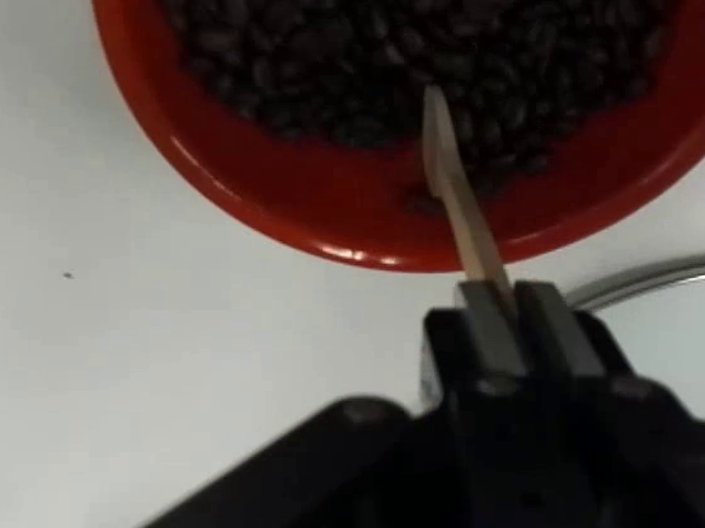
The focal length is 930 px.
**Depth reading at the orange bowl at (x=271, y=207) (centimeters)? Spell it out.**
Twenty-seven centimetres.

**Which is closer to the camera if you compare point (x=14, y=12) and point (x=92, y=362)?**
Point (x=14, y=12).

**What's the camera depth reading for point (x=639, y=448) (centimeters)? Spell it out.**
Twelve centimetres.

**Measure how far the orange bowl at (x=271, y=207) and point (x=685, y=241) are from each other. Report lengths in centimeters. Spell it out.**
Fifteen centimetres.

